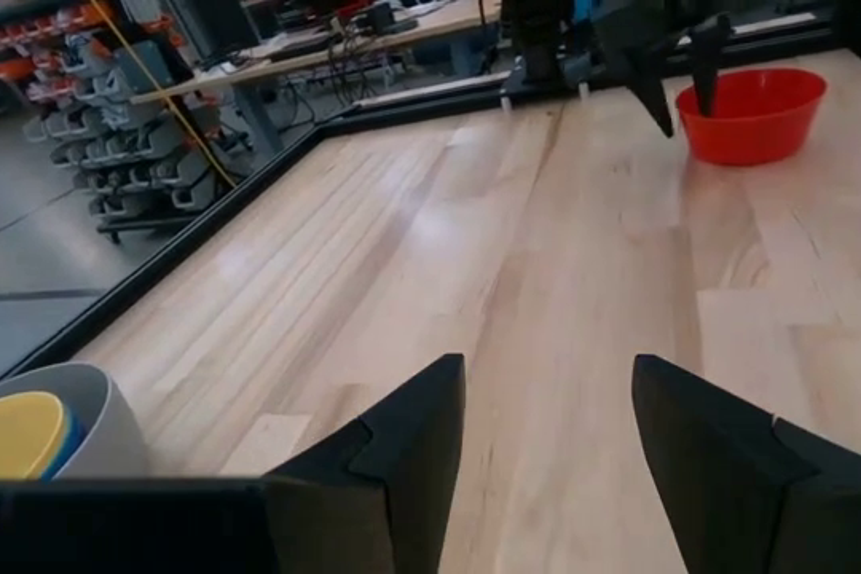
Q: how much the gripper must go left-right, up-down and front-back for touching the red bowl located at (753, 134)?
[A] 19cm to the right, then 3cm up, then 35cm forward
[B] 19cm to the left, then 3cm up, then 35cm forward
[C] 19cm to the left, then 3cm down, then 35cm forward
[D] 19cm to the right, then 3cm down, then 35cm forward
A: A
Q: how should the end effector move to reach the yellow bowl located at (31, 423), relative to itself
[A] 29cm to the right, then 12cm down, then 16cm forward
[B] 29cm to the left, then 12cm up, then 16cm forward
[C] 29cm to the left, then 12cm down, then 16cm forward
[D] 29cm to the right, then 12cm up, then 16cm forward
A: C
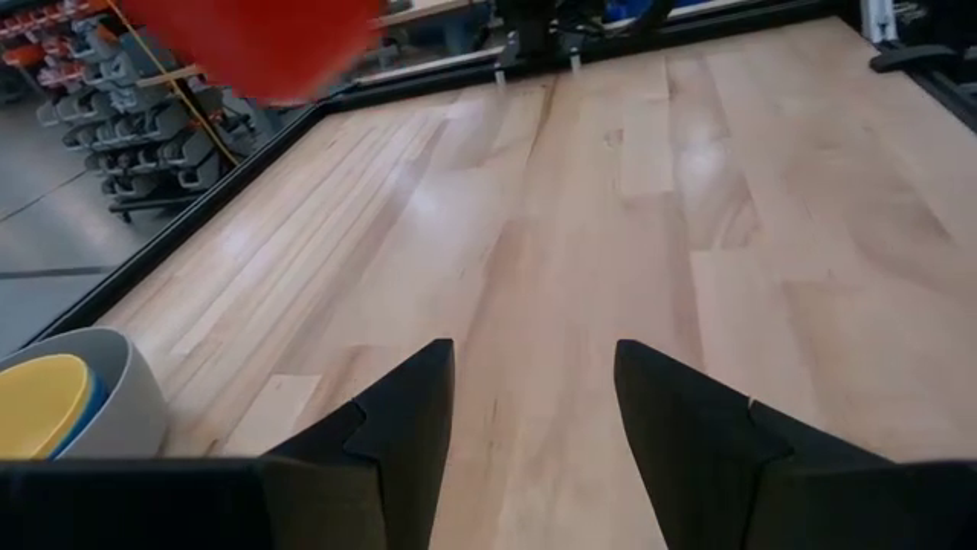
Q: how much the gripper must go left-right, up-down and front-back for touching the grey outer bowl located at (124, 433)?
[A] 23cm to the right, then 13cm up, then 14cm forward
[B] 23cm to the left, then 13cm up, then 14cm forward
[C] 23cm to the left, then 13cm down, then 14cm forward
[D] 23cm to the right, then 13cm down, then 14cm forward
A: C
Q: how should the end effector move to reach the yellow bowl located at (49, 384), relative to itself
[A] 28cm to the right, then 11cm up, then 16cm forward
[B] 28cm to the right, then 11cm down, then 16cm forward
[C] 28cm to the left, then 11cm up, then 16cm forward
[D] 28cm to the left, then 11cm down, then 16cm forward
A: D
